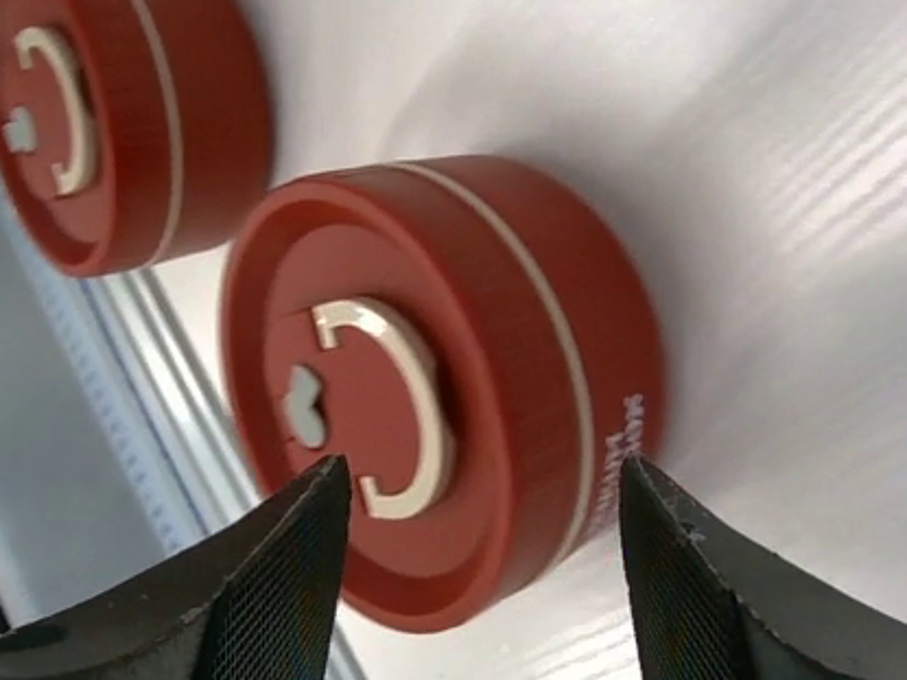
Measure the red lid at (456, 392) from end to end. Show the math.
True size ≈ 10.1 cm
Edge pixels: (331, 173), (554, 564)
Size in pixels = √((554 - 331)² + (564 - 173)²) = 450 px
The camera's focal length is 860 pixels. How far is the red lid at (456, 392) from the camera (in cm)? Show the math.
Depth = focal length × true size / size in pixels = 860 × 10.1 / 450 = 19.3 cm
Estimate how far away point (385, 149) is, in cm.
26.9
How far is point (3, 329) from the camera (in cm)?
59.0
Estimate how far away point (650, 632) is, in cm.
11.8
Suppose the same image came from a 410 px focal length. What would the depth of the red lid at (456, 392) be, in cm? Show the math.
Depth = focal length × true size / size in pixels = 410 × 10.1 / 450 = 9.2 cm
